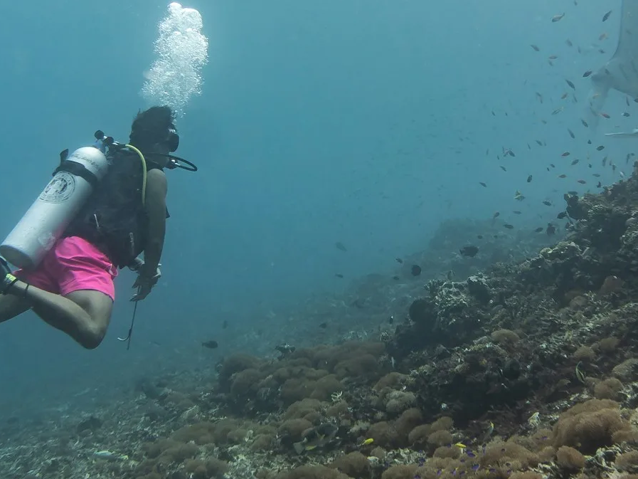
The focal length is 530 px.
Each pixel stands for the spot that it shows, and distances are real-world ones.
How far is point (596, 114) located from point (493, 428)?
15917 mm

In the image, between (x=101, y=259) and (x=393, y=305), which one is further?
(x=393, y=305)

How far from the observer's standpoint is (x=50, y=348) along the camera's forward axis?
95.6 ft

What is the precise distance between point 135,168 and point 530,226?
29.3m

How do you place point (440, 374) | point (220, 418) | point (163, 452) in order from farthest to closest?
point (220, 418) > point (163, 452) > point (440, 374)

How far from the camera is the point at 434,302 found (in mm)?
10517

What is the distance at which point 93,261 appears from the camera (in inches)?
236

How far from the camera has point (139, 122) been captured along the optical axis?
6.64m

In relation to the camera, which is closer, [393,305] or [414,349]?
[414,349]

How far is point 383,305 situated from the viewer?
20131 mm

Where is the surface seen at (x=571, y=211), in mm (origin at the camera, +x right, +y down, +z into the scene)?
(5482, -672, 11326)

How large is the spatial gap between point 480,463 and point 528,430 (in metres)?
1.14

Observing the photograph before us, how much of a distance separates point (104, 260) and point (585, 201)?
9.63m

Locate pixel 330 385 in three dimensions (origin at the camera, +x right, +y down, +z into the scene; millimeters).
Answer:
(224, 2342, 9391)

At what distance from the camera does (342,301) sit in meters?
23.5

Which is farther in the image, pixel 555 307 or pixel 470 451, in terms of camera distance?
pixel 555 307

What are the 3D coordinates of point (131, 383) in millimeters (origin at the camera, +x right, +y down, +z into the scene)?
(-5847, 4351, 17992)

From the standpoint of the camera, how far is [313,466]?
600 cm

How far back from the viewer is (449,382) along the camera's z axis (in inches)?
272

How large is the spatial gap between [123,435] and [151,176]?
7.17 meters

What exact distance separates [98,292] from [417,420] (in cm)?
397

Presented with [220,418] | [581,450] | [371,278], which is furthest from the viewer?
[371,278]

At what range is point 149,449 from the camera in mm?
9457
